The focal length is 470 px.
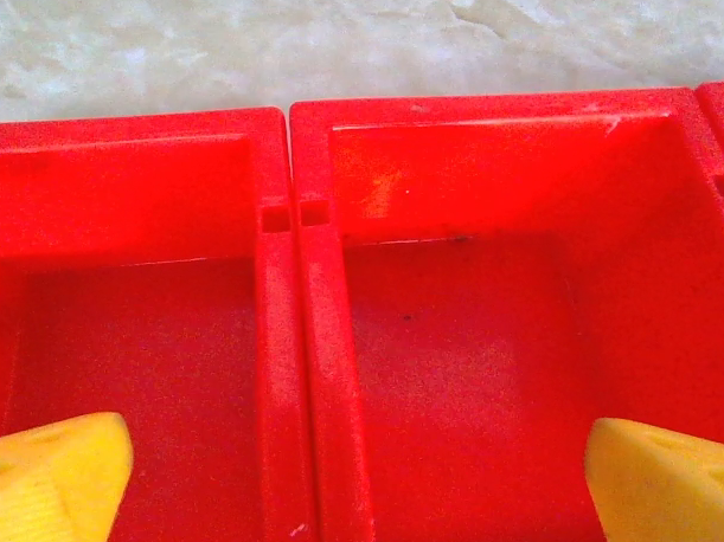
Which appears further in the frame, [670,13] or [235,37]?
[670,13]

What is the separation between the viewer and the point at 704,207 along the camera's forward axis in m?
0.133

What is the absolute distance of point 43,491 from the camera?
6.9 cm

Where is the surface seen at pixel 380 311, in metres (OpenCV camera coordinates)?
(0.007, 0.016, 0.186)

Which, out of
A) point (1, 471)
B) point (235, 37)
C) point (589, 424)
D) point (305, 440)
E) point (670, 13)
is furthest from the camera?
point (670, 13)

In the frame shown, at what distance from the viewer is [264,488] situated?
93 mm

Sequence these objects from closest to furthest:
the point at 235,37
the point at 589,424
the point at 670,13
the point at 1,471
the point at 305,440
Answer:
the point at 1,471, the point at 305,440, the point at 589,424, the point at 235,37, the point at 670,13

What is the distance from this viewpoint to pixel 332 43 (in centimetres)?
23.8

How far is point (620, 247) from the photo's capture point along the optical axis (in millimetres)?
168

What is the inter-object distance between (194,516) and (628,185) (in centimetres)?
18.6

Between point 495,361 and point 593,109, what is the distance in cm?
9.6

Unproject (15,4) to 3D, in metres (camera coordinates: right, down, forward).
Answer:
(-0.178, -0.137, 0.233)

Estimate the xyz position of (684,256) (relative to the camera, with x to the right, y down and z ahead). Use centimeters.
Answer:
(9.7, -0.5, 14.1)

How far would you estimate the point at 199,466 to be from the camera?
0.535 ft

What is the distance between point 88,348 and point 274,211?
4.37 inches

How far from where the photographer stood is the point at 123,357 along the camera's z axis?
6.86 inches

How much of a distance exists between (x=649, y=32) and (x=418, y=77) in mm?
136

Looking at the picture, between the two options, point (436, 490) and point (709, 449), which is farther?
point (436, 490)

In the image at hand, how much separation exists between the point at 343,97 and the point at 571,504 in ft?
0.646

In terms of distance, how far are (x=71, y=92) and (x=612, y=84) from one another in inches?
10.58

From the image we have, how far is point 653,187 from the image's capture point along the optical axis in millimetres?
150

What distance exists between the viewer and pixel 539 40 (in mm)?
248

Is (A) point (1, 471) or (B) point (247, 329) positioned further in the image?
(B) point (247, 329)
